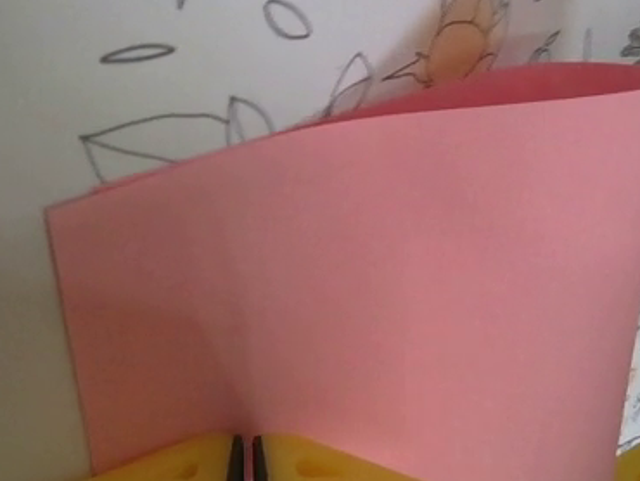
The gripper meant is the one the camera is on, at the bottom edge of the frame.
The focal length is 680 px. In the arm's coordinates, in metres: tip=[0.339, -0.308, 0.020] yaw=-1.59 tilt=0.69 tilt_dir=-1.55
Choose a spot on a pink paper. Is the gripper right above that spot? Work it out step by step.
Pink paper: at (396, 282)
Spot straight below the gripper: (235, 450)
Gap right in the picture ≈ 0.024 m
Gap up in the picture ≈ 0.022 m
Picture right, in the arm's axes = (cos(yaw), sin(yaw)) = (cos(-1.59), sin(-1.59)) = (-0.019, -1.000)
Picture up, in the arm's axes = (-sin(yaw), cos(yaw)) = (1.000, -0.019)
Move = gap right × picture right + gap up × picture up = 0.024 × (-0.019, -1.000) + 0.022 × (1.000, -0.019) = (0.022, -0.024) m
New position = tip + move = (0.339, -0.308) + (0.022, -0.024) = (0.361, -0.332) m
Length of the move = √(0.022² + (-0.024)²) = 0.033 m
Lined up (within 0.02 m)? 0.033 ≥ 0.02, so no
